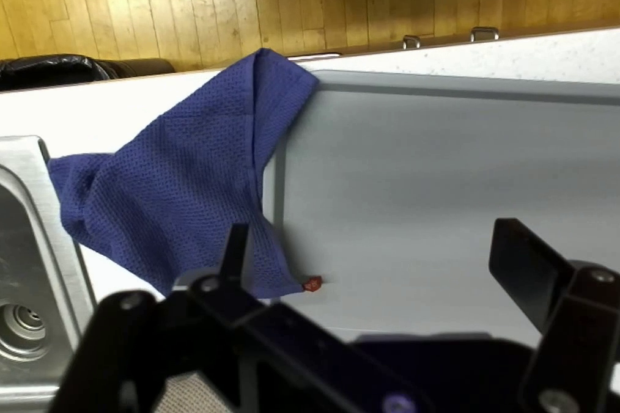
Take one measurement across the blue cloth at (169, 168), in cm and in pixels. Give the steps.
True span: about 21.2 cm
Endpoints: (51, 160), (261, 175)
Apparent span = sqrt((261 - 51)^2 + (175 - 160)^2) = 211 px
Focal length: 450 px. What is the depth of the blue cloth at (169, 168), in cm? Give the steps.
Distance = focal length * true span / apparent span = 450 * 21.2 / 211 = 45.2 cm
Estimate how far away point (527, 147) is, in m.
0.423
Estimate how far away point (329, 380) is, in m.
0.075
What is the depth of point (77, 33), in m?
1.263
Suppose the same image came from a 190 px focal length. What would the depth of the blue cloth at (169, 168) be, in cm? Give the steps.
Distance = focal length * true span / apparent span = 190 * 21.2 / 211 = 19.1 cm
